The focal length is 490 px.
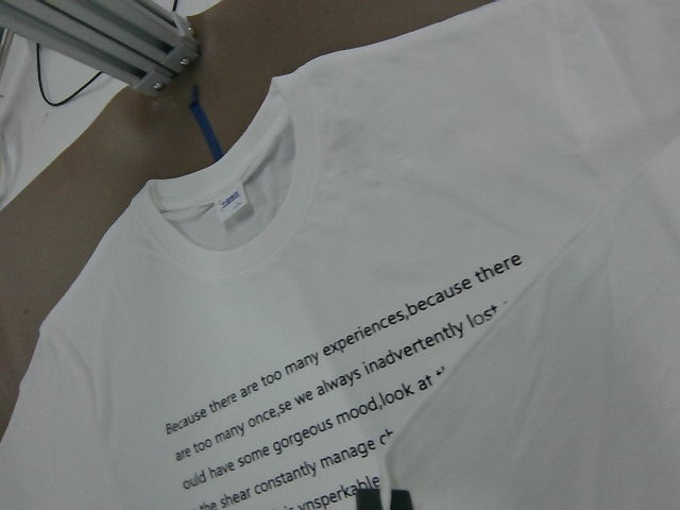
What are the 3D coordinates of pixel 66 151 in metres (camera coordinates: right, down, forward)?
(-0.267, -0.099, 0.477)

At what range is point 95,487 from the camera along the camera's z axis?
437 mm

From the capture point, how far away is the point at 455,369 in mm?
287

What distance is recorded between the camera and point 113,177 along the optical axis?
0.448 m

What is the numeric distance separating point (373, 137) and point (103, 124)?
0.270 meters

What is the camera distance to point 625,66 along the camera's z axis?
0.911 ft

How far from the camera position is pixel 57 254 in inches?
18.72

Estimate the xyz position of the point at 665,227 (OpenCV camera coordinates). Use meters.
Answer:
(0.172, -0.014, 0.260)

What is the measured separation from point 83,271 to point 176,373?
0.144 metres

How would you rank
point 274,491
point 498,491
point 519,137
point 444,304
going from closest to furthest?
point 498,491, point 519,137, point 444,304, point 274,491

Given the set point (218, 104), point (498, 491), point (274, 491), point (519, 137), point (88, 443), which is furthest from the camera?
point (88, 443)

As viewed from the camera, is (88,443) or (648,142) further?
(88,443)

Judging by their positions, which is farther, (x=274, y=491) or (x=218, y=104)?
(x=218, y=104)

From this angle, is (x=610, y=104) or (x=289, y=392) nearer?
(x=610, y=104)

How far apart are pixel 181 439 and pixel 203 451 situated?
24 millimetres

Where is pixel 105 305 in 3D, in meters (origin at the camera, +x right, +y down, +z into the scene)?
(-0.213, 0.047, 0.444)

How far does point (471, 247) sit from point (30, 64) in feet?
2.229

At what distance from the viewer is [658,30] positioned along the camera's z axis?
0.272 meters

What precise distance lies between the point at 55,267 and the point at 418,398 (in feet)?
1.220

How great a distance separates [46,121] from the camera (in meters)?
0.654

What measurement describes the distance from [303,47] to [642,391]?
1.036 feet

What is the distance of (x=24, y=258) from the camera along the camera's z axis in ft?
1.628

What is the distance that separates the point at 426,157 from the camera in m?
0.324
